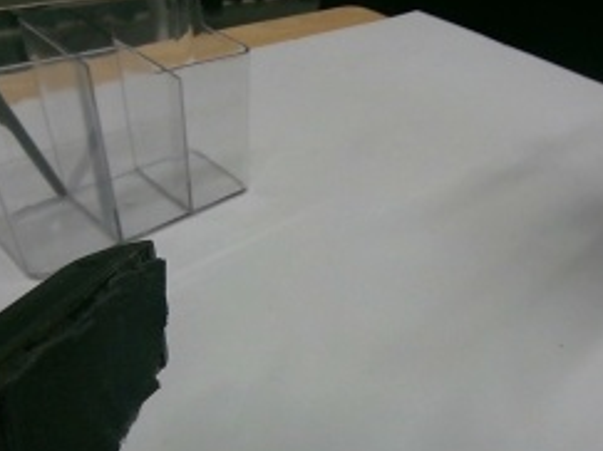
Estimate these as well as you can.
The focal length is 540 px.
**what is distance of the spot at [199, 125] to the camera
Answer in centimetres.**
About 28.4 cm.

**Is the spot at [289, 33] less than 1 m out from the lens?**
Yes.

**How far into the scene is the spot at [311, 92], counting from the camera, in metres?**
About 0.450 m.

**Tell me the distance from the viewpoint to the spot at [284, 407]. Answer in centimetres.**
About 21.8 cm.

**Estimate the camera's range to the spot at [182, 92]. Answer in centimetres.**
About 26.6 cm.

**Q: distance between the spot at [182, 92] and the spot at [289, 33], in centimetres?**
About 37.6 cm.

